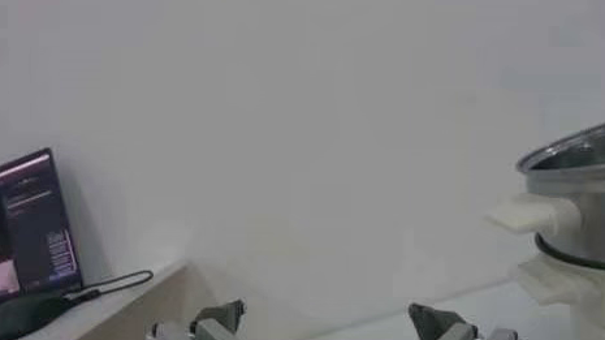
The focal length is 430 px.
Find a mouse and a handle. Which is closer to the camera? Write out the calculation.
Mouse: pixel (27, 311), depth ≈ 49.8 cm
Handle: pixel (531, 214), depth ≈ 31.7 cm
Depths: 31.7 < 49.8
Closer: handle
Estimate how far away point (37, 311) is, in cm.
50.5
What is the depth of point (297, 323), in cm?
74.4
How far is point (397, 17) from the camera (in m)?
0.66
